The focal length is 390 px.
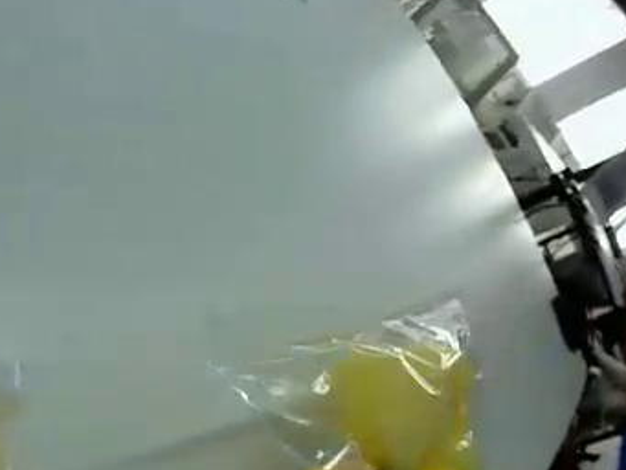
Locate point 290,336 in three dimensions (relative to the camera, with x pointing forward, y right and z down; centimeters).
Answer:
(17.3, -1.1, 4.6)

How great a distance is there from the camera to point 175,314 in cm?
14.1

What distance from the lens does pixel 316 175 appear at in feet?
0.80

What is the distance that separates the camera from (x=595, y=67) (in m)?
3.10

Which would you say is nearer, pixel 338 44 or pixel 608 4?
pixel 338 44

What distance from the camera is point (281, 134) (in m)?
0.24

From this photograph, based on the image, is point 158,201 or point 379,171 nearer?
point 158,201

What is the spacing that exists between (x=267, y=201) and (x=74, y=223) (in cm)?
10.2

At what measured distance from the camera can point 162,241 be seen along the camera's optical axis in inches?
5.99

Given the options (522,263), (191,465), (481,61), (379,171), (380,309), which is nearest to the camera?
(191,465)

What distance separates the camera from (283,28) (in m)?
0.30

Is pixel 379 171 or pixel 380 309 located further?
pixel 379 171

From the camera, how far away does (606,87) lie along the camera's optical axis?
302.9cm

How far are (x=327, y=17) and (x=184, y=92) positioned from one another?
263 mm

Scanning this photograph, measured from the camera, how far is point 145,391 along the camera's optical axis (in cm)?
11.9

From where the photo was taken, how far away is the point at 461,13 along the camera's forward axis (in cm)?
106.5

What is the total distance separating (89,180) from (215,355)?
87mm

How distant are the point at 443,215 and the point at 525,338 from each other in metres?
0.17

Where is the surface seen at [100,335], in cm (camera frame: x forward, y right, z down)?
(11.8, -7.6, 3.1)

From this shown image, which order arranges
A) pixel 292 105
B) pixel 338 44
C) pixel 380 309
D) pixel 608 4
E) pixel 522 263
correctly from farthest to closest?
pixel 608 4, pixel 522 263, pixel 338 44, pixel 292 105, pixel 380 309

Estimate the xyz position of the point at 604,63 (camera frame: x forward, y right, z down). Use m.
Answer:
(3.024, 2.973, -2.010)

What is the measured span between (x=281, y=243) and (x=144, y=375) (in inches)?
3.85

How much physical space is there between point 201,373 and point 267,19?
27.9 cm
